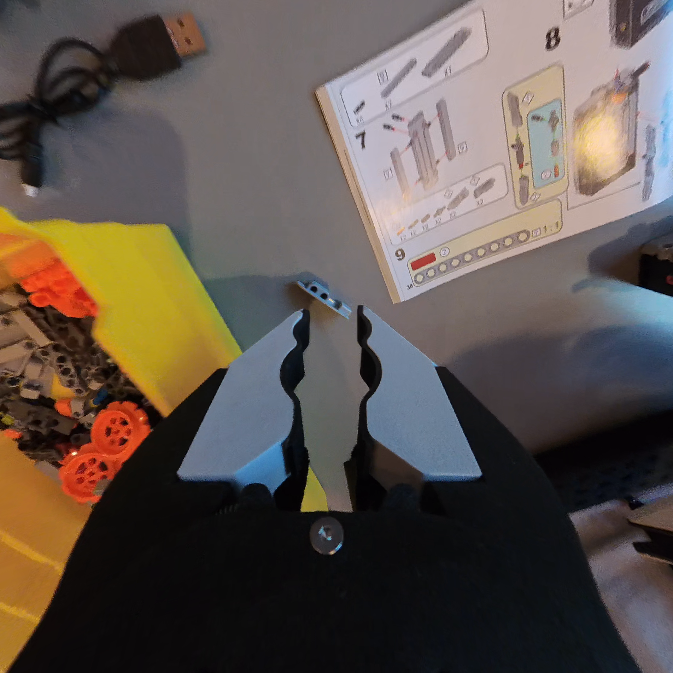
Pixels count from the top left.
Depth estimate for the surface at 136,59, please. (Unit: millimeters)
~124 mm
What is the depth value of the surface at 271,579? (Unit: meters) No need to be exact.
~0.04 m
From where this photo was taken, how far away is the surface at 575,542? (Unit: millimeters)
~52 mm
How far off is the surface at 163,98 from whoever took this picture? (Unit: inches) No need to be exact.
~5 in
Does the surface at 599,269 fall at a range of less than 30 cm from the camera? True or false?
true
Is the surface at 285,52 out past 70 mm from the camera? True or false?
true
